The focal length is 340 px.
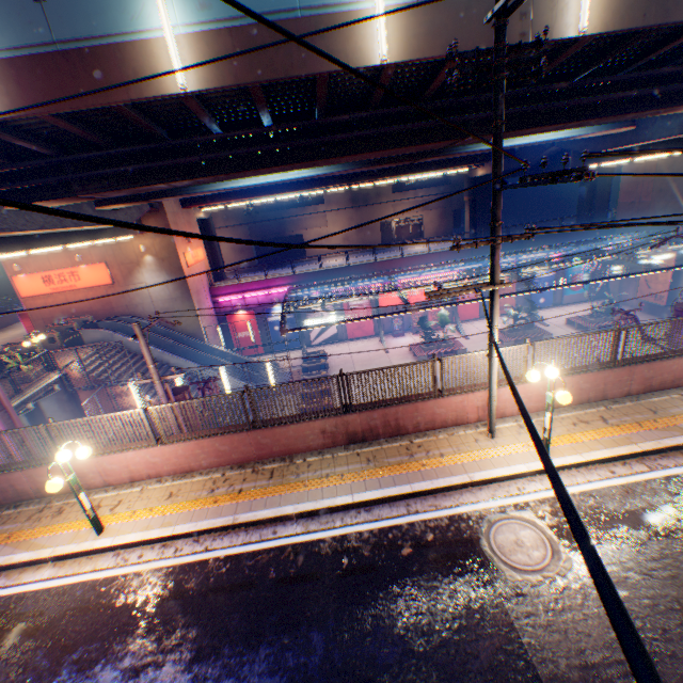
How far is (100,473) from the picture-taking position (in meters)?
9.25

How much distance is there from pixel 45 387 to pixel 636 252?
35.3m

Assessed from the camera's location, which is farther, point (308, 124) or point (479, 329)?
point (479, 329)

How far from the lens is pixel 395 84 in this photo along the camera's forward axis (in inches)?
418

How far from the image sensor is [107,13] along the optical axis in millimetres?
7668

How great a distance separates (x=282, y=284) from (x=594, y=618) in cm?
2880

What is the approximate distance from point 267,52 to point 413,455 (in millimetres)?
10571

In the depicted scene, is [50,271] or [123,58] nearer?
[123,58]

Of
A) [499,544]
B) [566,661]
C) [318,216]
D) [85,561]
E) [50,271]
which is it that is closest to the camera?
[566,661]

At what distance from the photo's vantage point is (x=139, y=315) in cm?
2655

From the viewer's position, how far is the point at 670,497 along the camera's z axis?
700cm

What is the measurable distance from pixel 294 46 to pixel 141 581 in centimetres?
1238

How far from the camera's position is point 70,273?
24.9 metres

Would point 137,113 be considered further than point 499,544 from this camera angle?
Yes

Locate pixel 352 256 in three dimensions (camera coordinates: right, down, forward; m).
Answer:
(1.50, -11.33, 45.59)

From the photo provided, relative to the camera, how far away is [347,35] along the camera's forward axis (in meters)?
8.21

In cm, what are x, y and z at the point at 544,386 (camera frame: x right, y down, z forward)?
(564, 126, 948)

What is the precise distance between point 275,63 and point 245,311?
2451 cm

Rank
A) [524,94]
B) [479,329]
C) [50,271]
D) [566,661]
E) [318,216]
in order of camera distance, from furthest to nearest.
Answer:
1. [318,216]
2. [479,329]
3. [50,271]
4. [524,94]
5. [566,661]

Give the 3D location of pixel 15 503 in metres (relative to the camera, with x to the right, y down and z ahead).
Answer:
(-8.90, 4.41, 9.32)

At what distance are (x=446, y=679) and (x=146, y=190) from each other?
1604 cm

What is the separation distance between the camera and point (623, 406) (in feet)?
31.2

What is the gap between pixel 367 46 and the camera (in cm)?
831
